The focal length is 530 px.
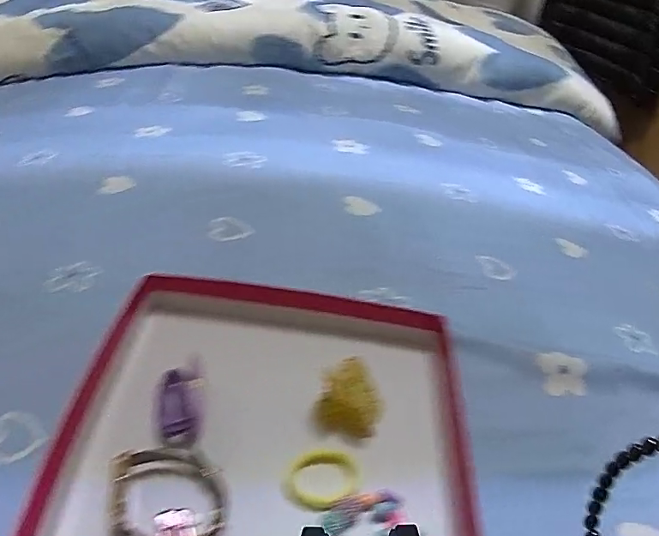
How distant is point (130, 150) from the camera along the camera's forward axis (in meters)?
0.580

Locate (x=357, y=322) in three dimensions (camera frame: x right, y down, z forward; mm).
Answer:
(20, 38, 369)

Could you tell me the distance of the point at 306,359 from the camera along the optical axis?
1.128ft

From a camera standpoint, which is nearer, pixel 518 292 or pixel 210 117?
pixel 518 292

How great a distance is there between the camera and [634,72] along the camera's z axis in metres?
1.793

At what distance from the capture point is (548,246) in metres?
0.552

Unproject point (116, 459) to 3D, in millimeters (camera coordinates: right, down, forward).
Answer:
(-118, 97, 257)

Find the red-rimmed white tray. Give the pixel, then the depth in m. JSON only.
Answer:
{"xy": [459, 423], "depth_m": 0.285}

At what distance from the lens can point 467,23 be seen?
117.4cm

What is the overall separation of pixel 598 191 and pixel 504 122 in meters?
0.266

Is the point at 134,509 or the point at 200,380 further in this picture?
the point at 200,380

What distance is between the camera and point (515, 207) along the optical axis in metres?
0.616

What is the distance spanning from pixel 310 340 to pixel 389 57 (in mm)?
794

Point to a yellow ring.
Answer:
(322, 478)

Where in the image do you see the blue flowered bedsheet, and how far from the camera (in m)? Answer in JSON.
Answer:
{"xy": [266, 208], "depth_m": 0.504}

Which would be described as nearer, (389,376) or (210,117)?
(389,376)

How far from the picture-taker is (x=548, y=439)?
318 millimetres

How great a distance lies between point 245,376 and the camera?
324mm

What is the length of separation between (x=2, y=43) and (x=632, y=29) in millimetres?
2089

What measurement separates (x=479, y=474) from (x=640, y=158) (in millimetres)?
2198
